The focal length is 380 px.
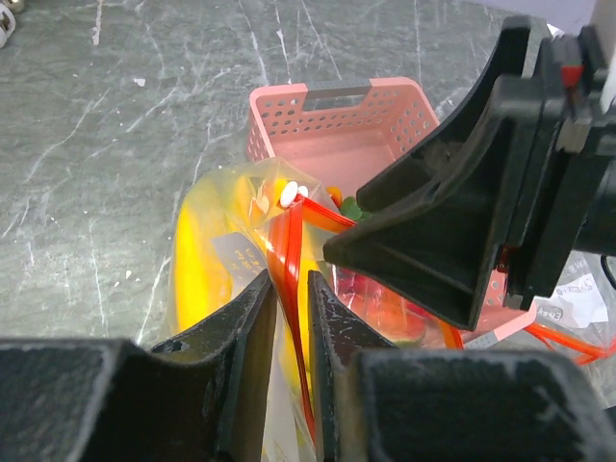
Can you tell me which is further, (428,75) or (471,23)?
(471,23)

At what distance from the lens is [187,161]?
0.398 meters

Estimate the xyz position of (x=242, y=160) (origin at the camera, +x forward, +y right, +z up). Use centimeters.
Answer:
(41.9, -7.2, 8.1)

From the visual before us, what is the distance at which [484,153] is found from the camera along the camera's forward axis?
11.5 centimetres

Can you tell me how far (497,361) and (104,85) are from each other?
469mm

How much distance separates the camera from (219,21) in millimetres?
489

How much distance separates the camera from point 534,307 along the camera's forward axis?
1.181 feet

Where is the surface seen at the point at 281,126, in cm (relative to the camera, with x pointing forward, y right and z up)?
(41.3, -2.8, 11.7)

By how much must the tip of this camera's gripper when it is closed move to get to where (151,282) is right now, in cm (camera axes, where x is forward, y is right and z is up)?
(19.2, -14.3, -2.6)

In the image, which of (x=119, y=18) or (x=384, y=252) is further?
(x=119, y=18)

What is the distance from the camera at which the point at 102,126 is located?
0.383m

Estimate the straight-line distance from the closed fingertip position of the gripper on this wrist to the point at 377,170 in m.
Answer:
0.351

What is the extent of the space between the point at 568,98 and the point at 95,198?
370mm

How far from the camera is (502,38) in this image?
5.88 inches

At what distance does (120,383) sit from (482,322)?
0.384 meters

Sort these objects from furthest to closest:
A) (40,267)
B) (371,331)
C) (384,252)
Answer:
(40,267) → (384,252) → (371,331)

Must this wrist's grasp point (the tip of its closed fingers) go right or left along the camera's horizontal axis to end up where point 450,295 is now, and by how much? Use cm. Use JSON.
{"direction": "right", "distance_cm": 6.3}

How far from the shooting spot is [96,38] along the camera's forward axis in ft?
1.379

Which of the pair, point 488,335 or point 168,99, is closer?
point 488,335

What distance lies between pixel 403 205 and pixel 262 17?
0.469 meters

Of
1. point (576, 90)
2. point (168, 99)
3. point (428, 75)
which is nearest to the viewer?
point (576, 90)

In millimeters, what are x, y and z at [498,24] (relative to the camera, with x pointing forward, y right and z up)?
(712, 365, 399)

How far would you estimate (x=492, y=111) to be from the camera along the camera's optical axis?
0.105 metres

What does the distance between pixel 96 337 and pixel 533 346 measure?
18.43 inches

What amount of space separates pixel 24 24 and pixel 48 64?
5.7cm

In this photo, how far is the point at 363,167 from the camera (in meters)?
0.468

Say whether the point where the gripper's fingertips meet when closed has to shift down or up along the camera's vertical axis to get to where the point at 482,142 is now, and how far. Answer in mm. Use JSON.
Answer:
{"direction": "up", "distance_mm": 46}
